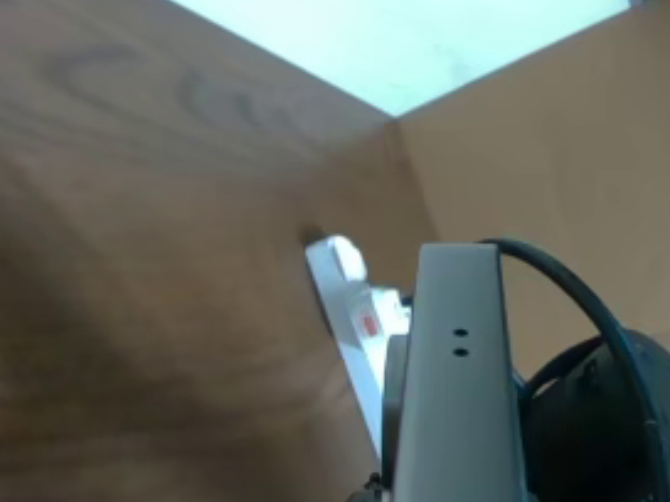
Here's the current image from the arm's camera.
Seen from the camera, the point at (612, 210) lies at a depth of 101.0 centimeters.
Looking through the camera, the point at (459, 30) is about 94.6 centimeters away.
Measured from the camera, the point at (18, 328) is 40.3 centimeters away.
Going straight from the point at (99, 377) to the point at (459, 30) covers 66.2 centimeters.
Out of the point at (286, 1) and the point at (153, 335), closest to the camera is the point at (153, 335).
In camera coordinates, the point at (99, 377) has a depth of 43.7 centimeters.
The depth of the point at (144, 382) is 46.4 centimeters.
